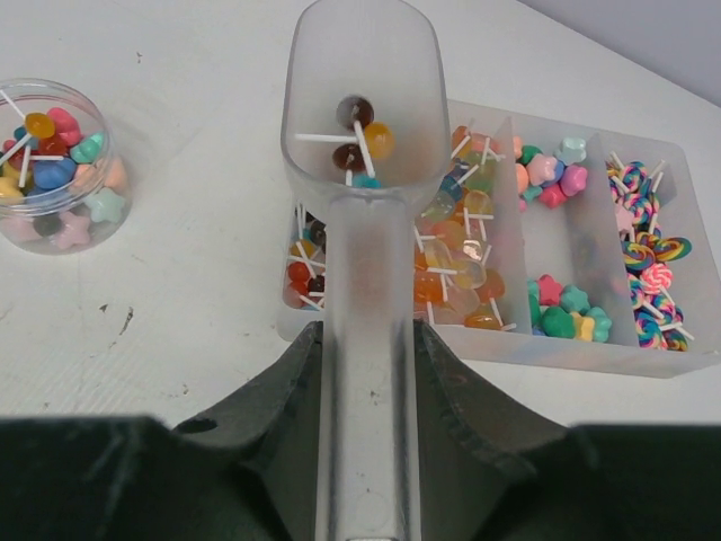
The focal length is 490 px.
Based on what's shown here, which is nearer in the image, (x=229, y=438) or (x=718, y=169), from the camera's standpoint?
(x=229, y=438)

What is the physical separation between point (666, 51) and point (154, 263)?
1.680 ft

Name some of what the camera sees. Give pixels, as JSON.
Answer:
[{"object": "clear divided box", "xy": [702, 338]}, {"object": "clear plastic scoop", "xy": [409, 68]}]

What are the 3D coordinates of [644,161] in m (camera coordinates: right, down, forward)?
(0.223, -0.085, 0.373)

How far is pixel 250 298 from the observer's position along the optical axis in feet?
1.011

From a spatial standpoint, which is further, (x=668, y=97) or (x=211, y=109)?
(x=668, y=97)

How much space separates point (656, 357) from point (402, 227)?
0.234 metres

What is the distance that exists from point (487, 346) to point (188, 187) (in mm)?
224

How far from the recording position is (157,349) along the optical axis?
284 mm

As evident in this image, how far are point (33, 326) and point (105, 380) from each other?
0.173 ft

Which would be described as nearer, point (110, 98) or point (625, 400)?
point (625, 400)

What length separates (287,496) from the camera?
71 mm

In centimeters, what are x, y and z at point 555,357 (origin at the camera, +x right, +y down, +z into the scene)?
(12.5, 5.6, 30.6)

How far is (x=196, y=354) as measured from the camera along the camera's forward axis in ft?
0.941

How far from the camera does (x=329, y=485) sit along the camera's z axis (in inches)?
4.51

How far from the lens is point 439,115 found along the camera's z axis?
189 mm

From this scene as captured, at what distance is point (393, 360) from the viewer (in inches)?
5.05

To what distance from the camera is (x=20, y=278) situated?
0.288m
